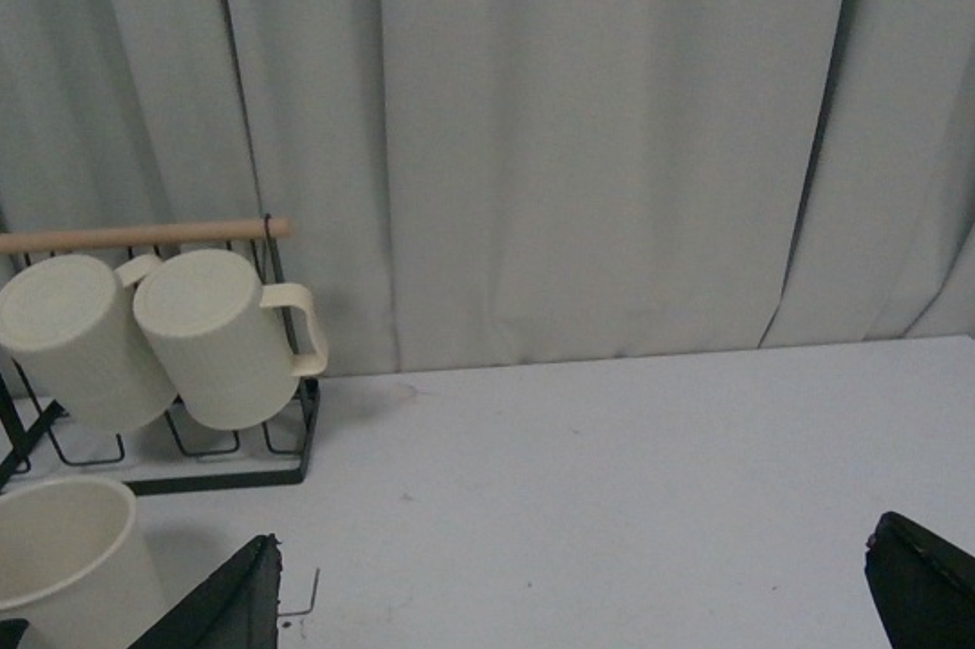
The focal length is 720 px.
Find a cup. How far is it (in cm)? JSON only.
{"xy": [205, 310], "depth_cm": 42.7}
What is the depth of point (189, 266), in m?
0.45
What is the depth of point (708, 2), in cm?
48.1
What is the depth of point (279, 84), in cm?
48.3
